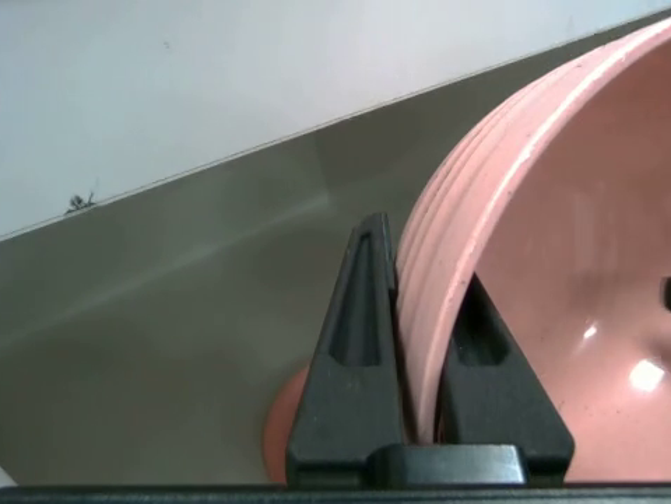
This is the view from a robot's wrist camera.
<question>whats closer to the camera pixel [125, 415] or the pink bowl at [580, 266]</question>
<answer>The pink bowl at [580, 266].</answer>
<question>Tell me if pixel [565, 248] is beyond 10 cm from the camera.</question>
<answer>Yes.</answer>
